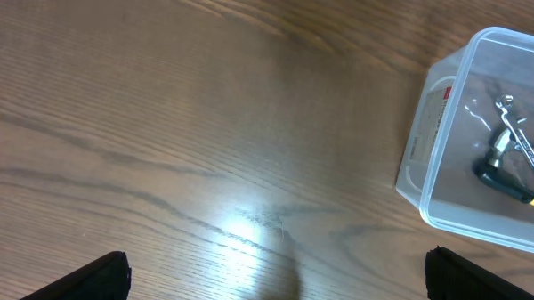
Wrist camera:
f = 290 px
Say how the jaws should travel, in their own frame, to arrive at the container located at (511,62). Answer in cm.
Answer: The hand-frame displacement from the fingertips to the container located at (511,62) is 23.6 centimetres right, 3.3 centimetres up and 24.5 centimetres forward.
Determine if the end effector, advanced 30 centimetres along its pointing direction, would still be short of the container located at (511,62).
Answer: No.
